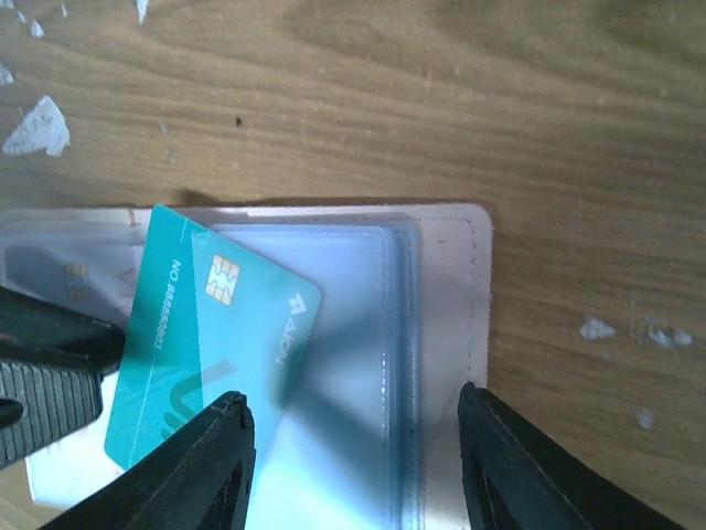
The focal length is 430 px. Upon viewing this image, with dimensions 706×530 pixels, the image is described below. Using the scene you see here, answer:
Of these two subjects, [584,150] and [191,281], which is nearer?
[584,150]

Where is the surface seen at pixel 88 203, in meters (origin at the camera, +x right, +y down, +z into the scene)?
(-0.084, -0.020, 0.135)

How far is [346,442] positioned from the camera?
10.9 cm

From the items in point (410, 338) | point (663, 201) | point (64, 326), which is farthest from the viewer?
point (64, 326)

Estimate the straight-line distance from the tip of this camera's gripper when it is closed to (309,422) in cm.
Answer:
2.1

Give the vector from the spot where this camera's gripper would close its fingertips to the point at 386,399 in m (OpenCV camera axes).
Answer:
(0.007, -0.001, 0.009)

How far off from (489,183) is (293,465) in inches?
3.41

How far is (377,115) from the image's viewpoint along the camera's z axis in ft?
0.316

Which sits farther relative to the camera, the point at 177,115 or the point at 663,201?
the point at 177,115

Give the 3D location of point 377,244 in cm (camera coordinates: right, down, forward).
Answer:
(0.5, -0.5, 9.9)

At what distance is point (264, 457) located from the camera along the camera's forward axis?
11.6 centimetres

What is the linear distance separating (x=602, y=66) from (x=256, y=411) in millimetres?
109

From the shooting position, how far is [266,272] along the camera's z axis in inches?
4.18

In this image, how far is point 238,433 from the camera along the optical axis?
0.091 m

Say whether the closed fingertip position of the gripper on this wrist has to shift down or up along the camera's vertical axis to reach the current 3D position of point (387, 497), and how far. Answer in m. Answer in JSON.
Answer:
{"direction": "down", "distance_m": 0.026}

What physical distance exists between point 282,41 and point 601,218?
8.1 cm

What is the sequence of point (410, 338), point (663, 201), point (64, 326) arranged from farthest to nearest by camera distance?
point (64, 326)
point (410, 338)
point (663, 201)

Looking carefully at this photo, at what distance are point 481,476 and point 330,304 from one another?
49 mm

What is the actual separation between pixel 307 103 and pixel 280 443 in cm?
8.7

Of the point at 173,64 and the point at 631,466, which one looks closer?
the point at 631,466

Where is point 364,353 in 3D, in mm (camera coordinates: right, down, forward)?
(2, 21, 104)

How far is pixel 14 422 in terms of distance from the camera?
0.096 metres

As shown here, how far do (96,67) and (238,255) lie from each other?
0.075 m

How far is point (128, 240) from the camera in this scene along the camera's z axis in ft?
0.418

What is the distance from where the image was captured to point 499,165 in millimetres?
88

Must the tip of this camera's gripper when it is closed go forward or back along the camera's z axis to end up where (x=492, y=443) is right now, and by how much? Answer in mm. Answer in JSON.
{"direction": "back", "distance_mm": 18}

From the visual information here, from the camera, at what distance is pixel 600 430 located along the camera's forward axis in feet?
0.290
